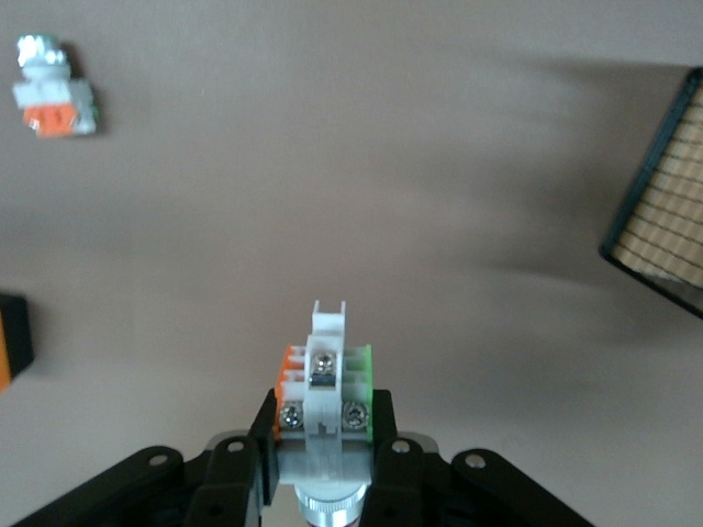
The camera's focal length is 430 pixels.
does the camera sit more than 300 mm from the orange box at pixel (6, 349)
Yes or no?
Yes.
Please compare the spot at pixel (308, 325) and the orange-red block at pixel (54, 92) and say which is nearer to the camera.
orange-red block at pixel (54, 92)
Which is closer to where the photo was taken from, the rack at pixel (659, 231) or the red button at pixel (326, 384)?
red button
